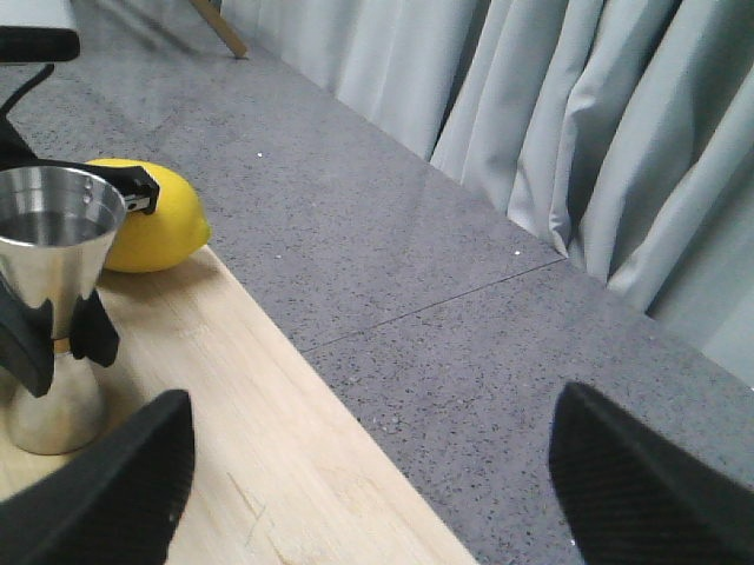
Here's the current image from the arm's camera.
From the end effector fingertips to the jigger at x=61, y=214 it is 15.2cm.
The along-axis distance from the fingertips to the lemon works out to 21.1cm.
